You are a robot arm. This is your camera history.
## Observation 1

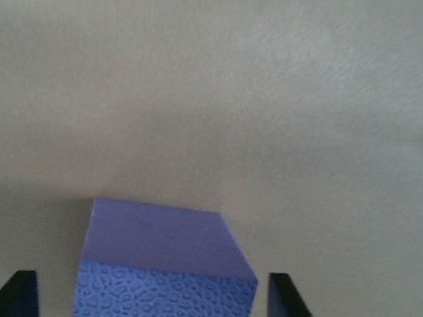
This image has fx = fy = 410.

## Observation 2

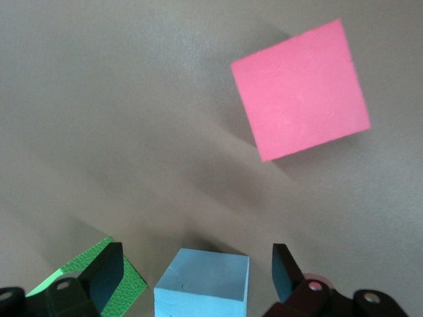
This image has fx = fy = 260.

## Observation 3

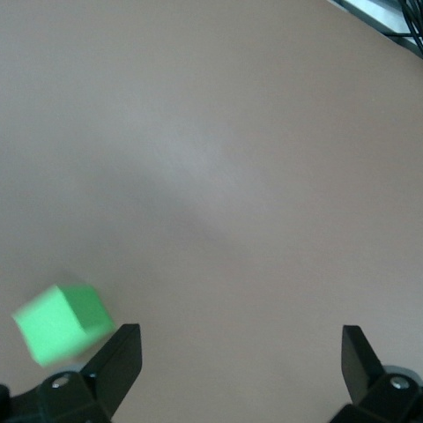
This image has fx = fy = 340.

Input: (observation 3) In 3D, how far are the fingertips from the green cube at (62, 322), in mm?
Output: 301 mm.
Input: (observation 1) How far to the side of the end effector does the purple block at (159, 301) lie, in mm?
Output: 4 mm to the right.
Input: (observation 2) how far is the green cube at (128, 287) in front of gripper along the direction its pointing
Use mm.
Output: 53 mm.
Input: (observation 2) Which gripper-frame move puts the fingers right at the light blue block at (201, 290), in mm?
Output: 2 mm to the right; 26 mm down; 6 mm forward.
